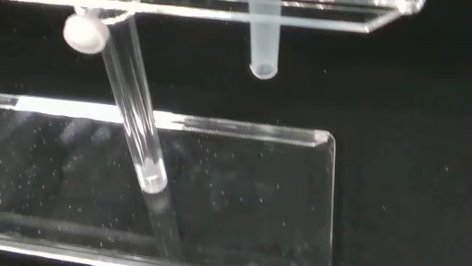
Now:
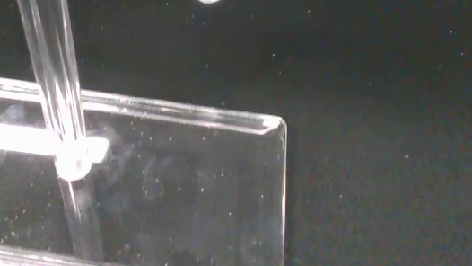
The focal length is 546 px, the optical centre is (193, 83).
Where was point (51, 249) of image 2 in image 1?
[139, 251]
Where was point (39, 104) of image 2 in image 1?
[120, 126]
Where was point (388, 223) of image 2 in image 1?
[424, 228]
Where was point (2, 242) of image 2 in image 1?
[101, 245]
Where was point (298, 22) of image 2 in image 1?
[346, 36]
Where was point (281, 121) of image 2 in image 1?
[329, 136]
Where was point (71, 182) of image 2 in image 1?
[152, 195]
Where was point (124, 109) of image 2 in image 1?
[192, 127]
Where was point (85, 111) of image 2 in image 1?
[159, 131]
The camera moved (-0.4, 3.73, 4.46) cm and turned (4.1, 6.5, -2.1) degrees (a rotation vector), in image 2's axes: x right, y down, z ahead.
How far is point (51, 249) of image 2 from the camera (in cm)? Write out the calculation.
Match in image 1: (139, 251)
Lens distortion: small
Corrected for the turn = (139, 251) rotated by (-4.1, -6.5, 2.1) degrees = (66, 295)
Disparity in y = 295 - 249 = 46 px
Pixels from centre = 295 - 83 = 212 px
Depth = (focal length * move down - pixels from centre * move ahead) / disparity = (546 * 3.73 - 212 * 4.46) / 46 = (2036.58 - 945.52) / 46 = 1091.06 / 46 = 23.7 cm
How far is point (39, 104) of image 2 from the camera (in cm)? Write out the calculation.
Match in image 1: (120, 126)
Lens distortion: small
Corrected for the turn = (120, 126) rotated by (-4.1, -6.5, 2.1) degrees = (52, 163)
Disparity in y = 163 - 104 = 59 px
Pixels from centre = 163 - 83 = 80 px
Depth = (focal length * move down - pixels from centre * move ahead) / disparity = (546 * 3.73 - 80 * 4.46) / 59 = (2036.58 - 356.8) / 59 = 1679.78 / 59 = 28.5 cm
